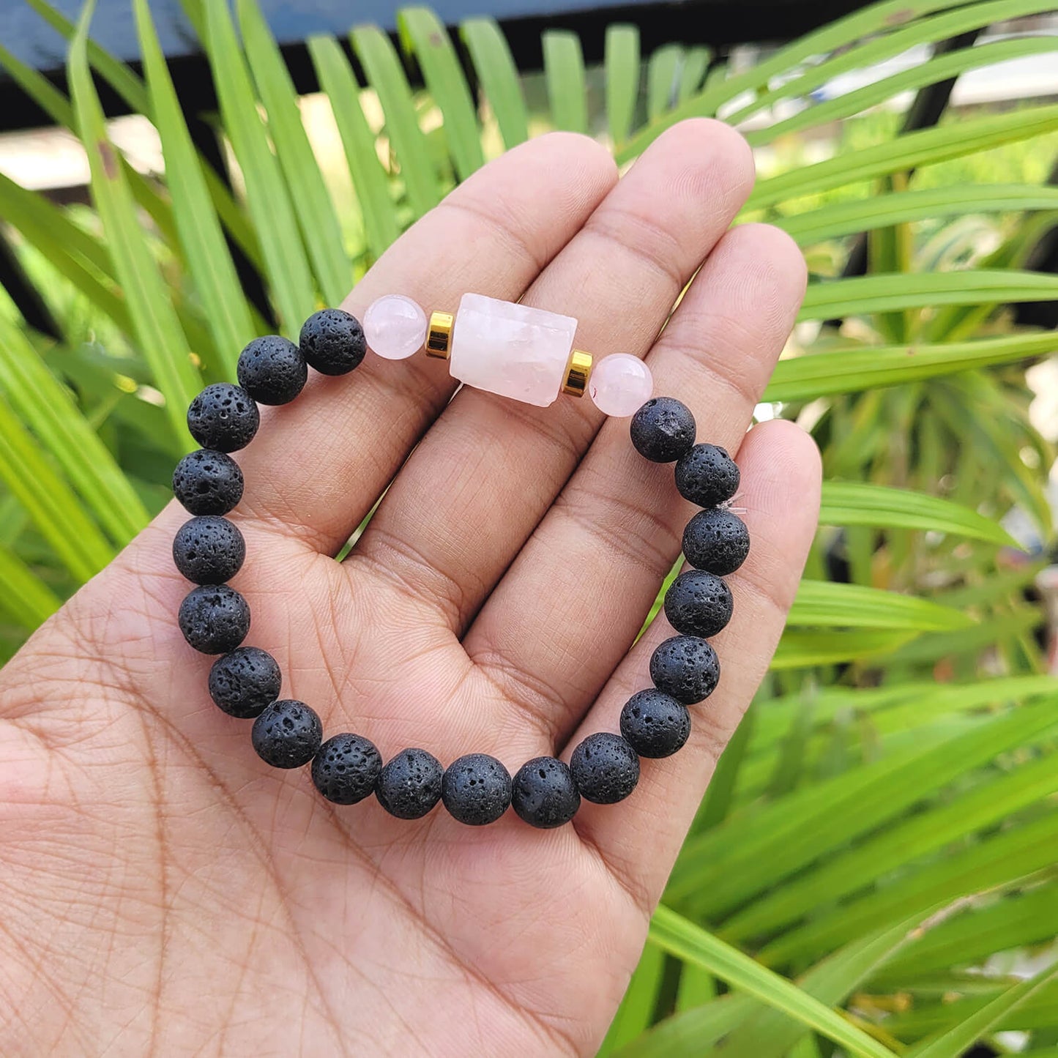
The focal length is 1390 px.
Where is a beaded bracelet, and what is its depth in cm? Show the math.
Location: (515, 375)
Opposite edges: (190, 425), (718, 675)
Size in the image = √((718 - 190)² + (675 - 425)²) = 584 px
Physical size ≈ 6.8 cm
Distance from the camera = focal length · physical size / size in the image = 1390 · 6.8 / 584 = 16.2 cm
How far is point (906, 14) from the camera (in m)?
0.177
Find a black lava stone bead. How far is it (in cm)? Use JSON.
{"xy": [244, 682], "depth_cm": 15.6}
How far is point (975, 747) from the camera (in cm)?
16.0
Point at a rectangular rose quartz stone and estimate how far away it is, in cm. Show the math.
Location: (511, 349)
Opposite edges: (454, 330), (565, 367)
Size in the image = √((565 - 454)² + (367 - 330)²) = 117 px
Physical size ≈ 1.4 cm
Distance from the camera = focal length · physical size / size in the image = 1390 · 1.4 / 117 = 16.6 cm
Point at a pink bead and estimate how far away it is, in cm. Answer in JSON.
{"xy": [395, 327], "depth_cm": 16.9}
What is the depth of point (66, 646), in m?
0.154
